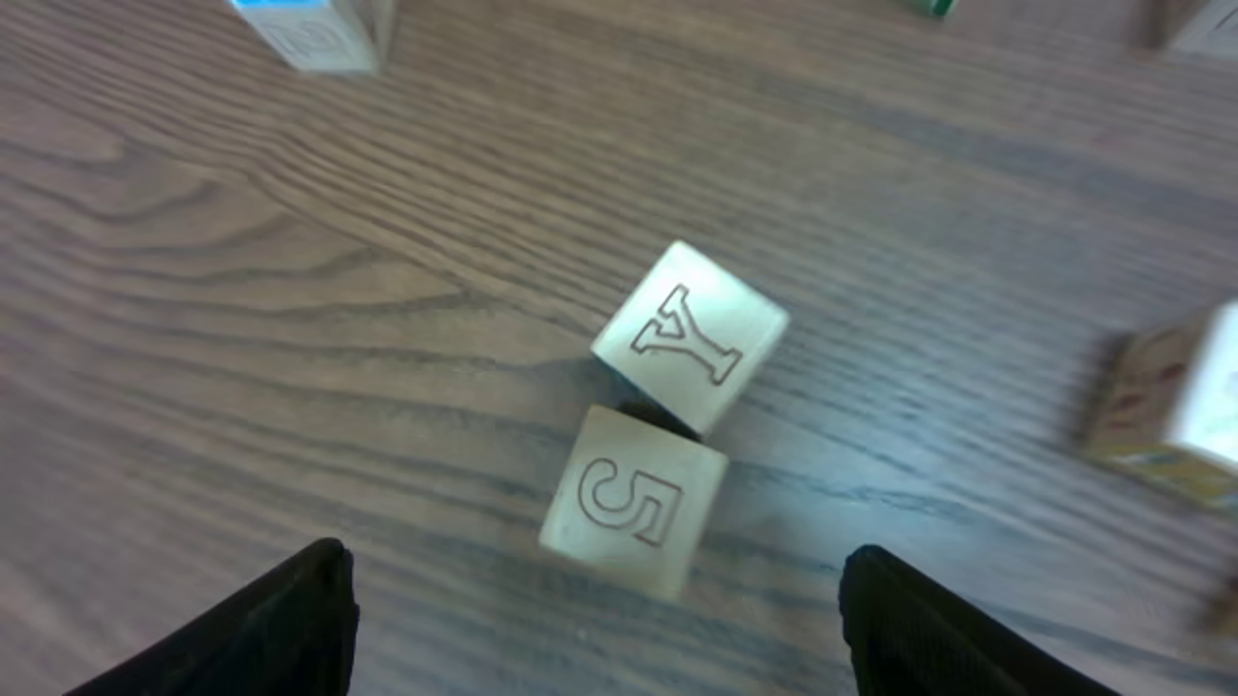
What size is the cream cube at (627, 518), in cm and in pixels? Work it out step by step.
Real size ≈ 3.0 cm
Opposite edges: (605, 576), (661, 432)
Apparent size = √((661 - 605)² + (576 - 432)²) = 155 px
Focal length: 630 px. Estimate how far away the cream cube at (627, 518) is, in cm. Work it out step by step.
Depth = focal length · real size / apparent size = 630 · 3.0 / 155 = 12.2 cm
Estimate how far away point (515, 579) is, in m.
0.155
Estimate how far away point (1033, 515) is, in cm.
14.1
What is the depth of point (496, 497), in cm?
16.0
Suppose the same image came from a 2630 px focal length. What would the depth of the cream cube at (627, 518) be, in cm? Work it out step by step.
Depth = focal length · real size / apparent size = 2630 · 3.0 / 155 = 50.9 cm
